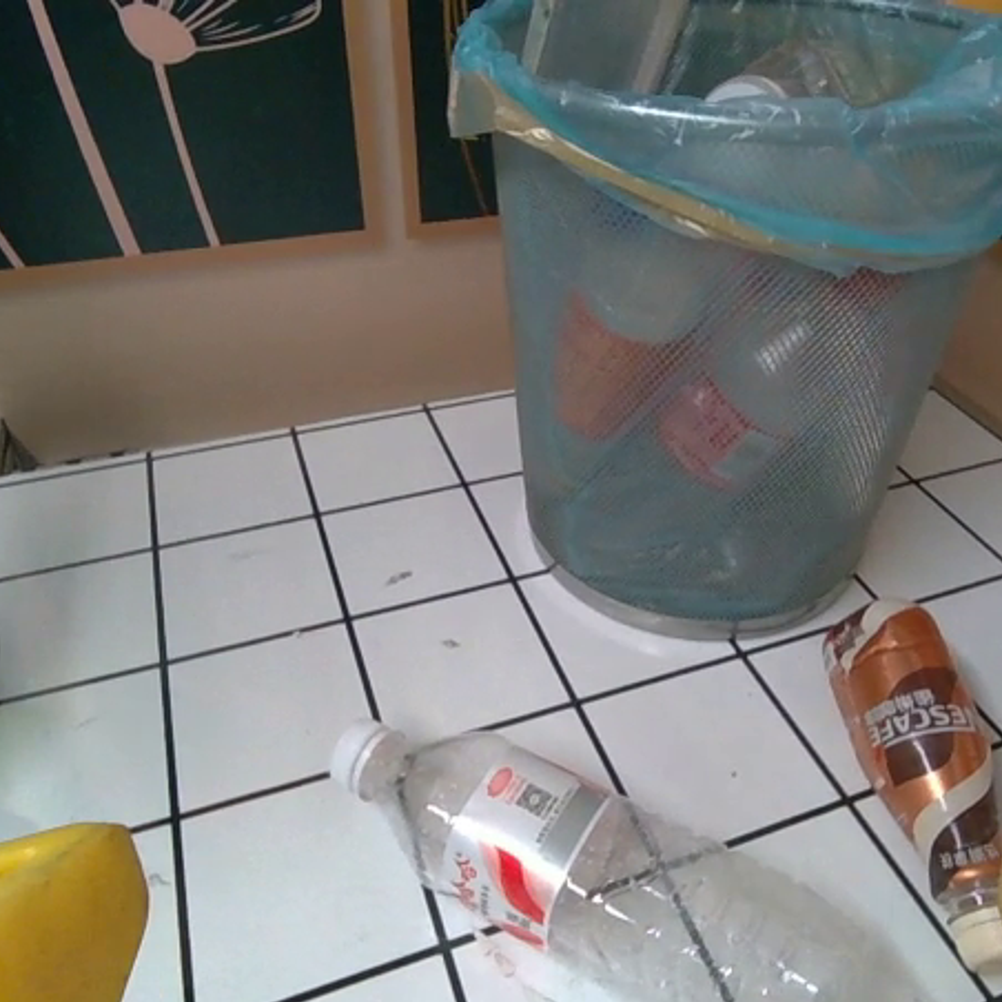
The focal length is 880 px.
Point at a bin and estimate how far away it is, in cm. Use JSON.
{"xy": [739, 275], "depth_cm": 33.7}
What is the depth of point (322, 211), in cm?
63.4
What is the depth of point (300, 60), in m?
0.570
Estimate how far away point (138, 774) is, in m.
0.418
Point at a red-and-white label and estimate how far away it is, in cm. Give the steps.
Location: (522, 830)
Edge pixels: (483, 918), (551, 764)
Apparent size = √((551 - 483)² + (918 - 764)²) = 168 px
Physical size ≈ 6.5 cm
Distance from the camera = focal length · physical size / apparent size = 880 · 6.5 / 168 = 34.0 cm
